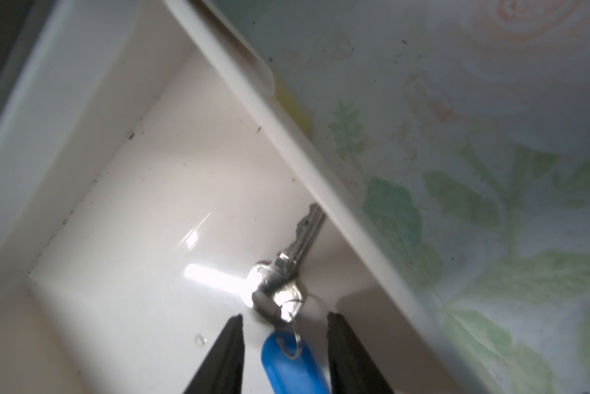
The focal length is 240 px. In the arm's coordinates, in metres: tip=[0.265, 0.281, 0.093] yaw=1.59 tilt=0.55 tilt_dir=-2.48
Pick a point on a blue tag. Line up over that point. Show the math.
Blue tag: pixel (289, 362)
Spot straight below the gripper: (285, 316)
Offset right in the picture ≈ 0.003 m
Offset up in the picture ≈ -0.016 m
Picture right, in the arm's axes = (cos(yaw), sin(yaw)) = (cos(1.59), sin(1.59)) = (-0.019, 1.000)
Picture up, in the arm's axes = (-sin(yaw), cos(yaw)) = (-1.000, -0.019)
Move = offset right · picture right + offset up · picture up = 0.003 · (-0.019, 1.000) + (-0.016) · (-1.000, -0.019) = (0.016, 0.003) m
Target = tip + move = (0.265, 0.281) + (0.016, 0.003) = (0.281, 0.284) m
Distance to move = √(0.016² + 0.003²) = 0.016 m
Lined up already (within 0.02 m)? 0.016 < 0.02, so yes
